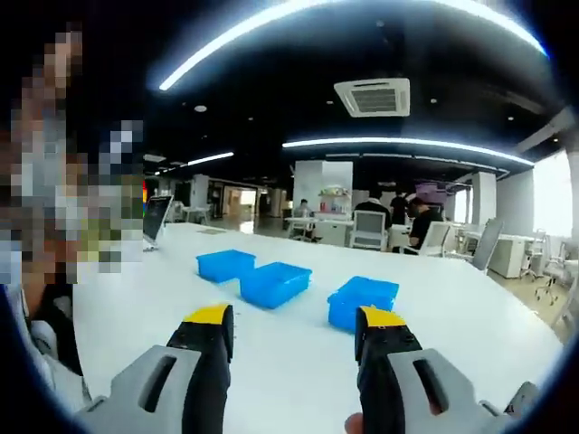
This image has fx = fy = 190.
[request] Where along the depth axis is the surface at (177, 242), counting from the camera? A rough figure will do. Tell me briefly.
[reply] Depth: 0.9 m.
[request] For the surface at (213, 336) and the surface at (308, 210), whose distance to the camera is larger? Tell me briefly.
[reply] The surface at (308, 210) is the farther one.
[request] Between the surface at (365, 118) and the surface at (254, 210), which is nearer the lens? Tell me briefly.
[reply] The surface at (365, 118) is closest.
[request] Depth estimate for the surface at (261, 176), please. A rough figure will do. Tell me briefly.
[reply] The camera is 4.8 m from the surface at (261, 176).
